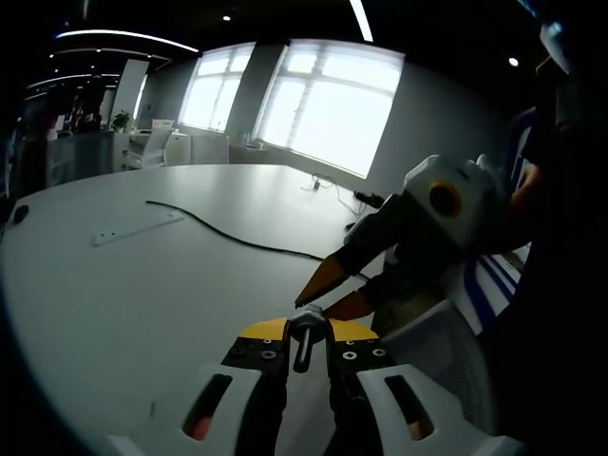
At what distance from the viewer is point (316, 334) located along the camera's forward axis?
110mm

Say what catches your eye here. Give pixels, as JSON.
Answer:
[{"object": "small grey-white cable gland", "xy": [307, 331]}]

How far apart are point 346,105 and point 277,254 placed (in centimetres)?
235.1

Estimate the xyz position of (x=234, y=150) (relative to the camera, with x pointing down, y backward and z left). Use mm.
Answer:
(-1003, -2274, 921)

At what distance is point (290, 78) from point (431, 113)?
2.012m

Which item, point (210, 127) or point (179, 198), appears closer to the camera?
point (179, 198)

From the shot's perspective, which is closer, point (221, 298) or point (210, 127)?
point (221, 298)

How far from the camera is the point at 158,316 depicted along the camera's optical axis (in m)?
0.233

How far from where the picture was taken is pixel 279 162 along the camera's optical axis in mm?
2681

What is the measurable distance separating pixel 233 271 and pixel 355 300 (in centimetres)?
33.2

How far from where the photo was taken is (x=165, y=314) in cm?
24.5

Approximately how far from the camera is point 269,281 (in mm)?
418

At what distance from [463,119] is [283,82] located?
2.481 metres

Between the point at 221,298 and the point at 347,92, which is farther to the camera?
the point at 347,92

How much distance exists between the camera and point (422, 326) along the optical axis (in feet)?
0.903

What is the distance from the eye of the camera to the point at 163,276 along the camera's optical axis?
31.0 centimetres

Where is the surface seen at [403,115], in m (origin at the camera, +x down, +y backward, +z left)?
(-1.282, -1.795, -1.070)

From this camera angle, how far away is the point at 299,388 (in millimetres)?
221
